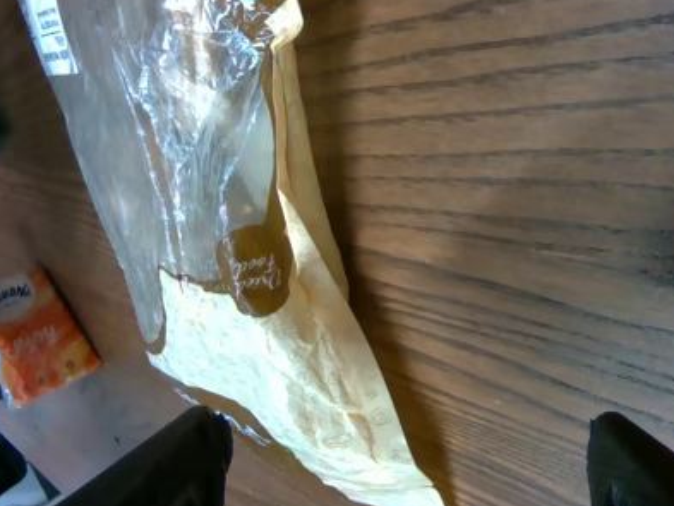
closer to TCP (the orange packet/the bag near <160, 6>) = bag
